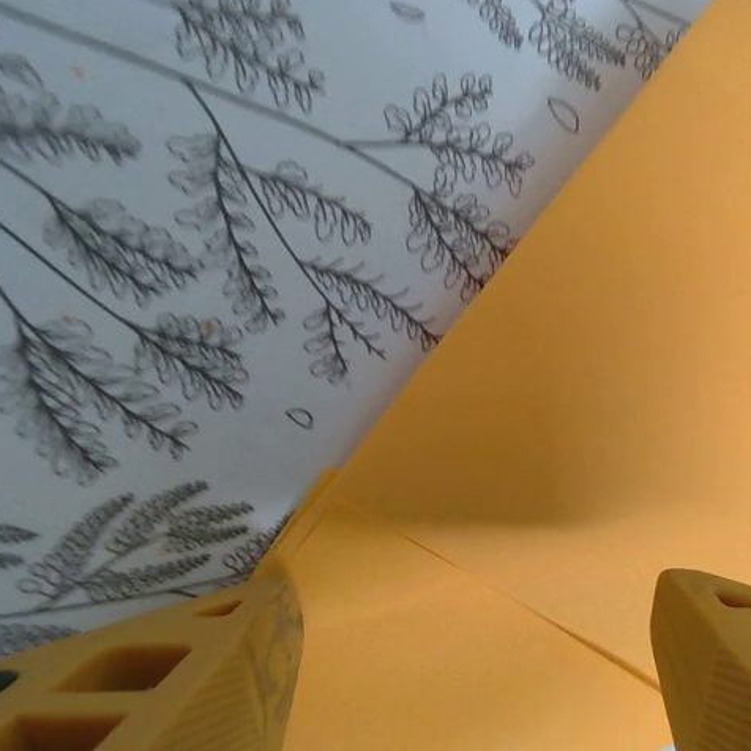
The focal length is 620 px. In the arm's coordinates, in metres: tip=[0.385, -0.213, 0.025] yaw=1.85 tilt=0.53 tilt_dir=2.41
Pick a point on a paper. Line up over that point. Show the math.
Paper: pixel (706, 358)
Where the gripper would land: (453, 579)
Offset right in the picture: about 0.047 m
Offset up in the picture: about 0.033 m
Picture right, in the arm's axes = (cos(yaw), sin(yaw)) = (cos(1.85), sin(1.85)) = (-0.276, 0.961)
Picture up, in the arm's axes = (-sin(yaw), cos(yaw)) = (-0.961, -0.276)
Move = offset right * picture right + offset up * picture up = 0.047 * (-0.276, 0.961) + 0.033 * (-0.961, -0.276) = (-0.045, 0.036) m
Target = tip + move = (0.385, -0.213) + (-0.045, 0.036) = (0.340, -0.177) m
Distance to move = sqrt((-0.045)^2 + 0.036^2) = 0.058 m
Lined up already (within 0.02 m)? 0.058 >= 0.02, so no
